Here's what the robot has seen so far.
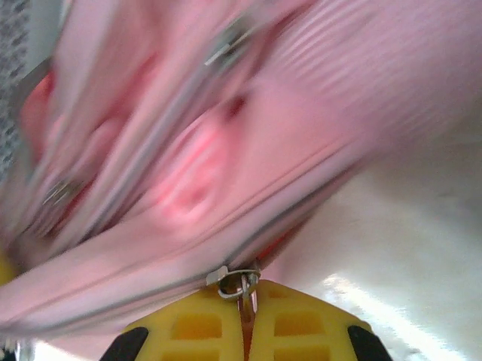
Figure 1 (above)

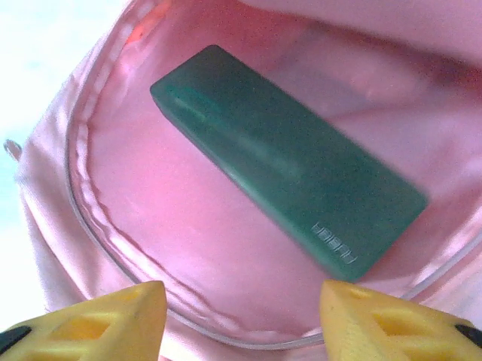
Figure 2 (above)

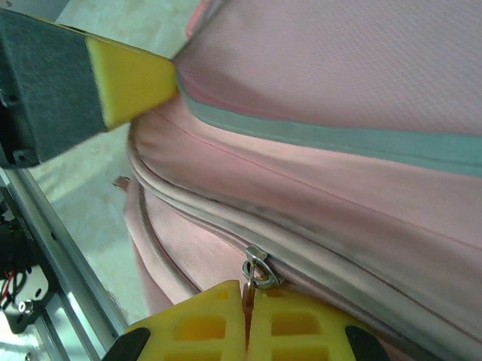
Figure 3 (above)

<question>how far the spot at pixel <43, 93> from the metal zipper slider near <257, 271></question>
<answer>10.8 centimetres.</answer>
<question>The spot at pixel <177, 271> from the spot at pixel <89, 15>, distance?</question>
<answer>45.1 centimetres.</answer>
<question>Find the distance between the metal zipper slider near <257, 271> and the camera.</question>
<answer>8.5 centimetres.</answer>
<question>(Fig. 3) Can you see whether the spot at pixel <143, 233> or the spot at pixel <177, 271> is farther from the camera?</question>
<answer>The spot at pixel <143, 233>.</answer>
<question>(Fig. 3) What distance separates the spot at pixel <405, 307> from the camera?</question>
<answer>6.0 centimetres.</answer>
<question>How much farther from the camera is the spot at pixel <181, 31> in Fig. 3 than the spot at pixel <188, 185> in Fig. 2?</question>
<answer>12.3 centimetres.</answer>
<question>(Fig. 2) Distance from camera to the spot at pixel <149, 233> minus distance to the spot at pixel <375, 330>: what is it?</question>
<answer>13.6 centimetres.</answer>
